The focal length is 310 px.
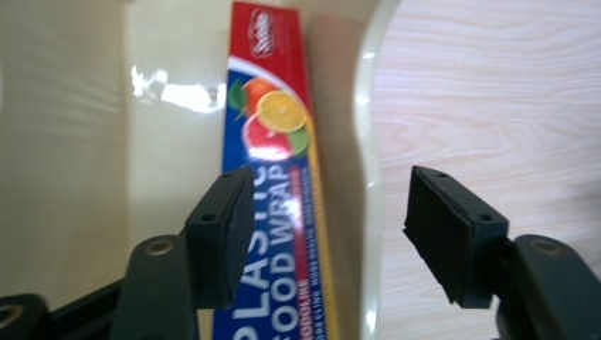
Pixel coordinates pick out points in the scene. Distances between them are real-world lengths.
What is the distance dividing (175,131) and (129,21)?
94 millimetres

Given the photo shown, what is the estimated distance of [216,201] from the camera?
8.0cm

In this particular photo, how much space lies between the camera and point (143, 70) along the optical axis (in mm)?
254

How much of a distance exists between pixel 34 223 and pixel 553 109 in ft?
1.626

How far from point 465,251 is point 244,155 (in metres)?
0.115

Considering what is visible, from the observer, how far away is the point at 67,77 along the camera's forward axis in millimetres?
168

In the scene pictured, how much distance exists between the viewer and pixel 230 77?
0.182m

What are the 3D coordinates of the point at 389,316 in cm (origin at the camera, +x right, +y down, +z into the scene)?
(9.6, 16.0, 33.4)

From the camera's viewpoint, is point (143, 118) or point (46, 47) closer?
point (46, 47)

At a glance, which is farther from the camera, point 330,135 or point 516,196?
point 516,196

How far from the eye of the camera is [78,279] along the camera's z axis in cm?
17.8

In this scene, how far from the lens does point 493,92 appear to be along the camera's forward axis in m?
0.345

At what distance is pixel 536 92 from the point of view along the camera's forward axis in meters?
0.361

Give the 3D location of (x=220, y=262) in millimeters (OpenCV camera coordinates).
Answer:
(-19, 22, 72)

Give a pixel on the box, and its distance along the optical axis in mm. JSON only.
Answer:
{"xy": [279, 142], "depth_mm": 168}

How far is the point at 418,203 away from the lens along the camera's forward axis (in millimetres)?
94

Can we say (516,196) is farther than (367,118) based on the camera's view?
Yes

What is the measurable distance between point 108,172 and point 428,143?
0.977ft
